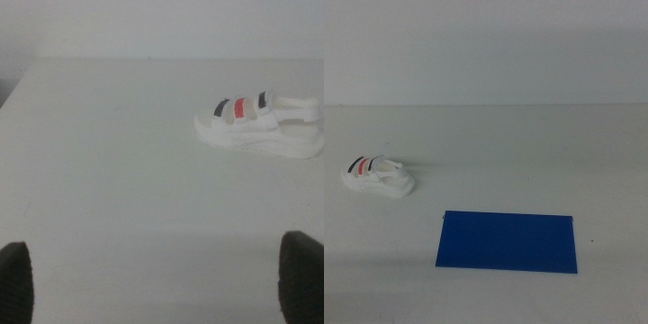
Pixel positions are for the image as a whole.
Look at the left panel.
How wide should I open the fingers to get around the shoe located at (x=260, y=126)? Tell me briefly.
Somewhere near 60 millimeters.
What's the end-to-end length of the shoe located at (x=260, y=126)? Tell me briefly.
107 millimeters or so.
what is distance of the shoe located at (x=260, y=126) to the camera
Tell me briefly.
Roughly 414 millimeters from the viewpoint.
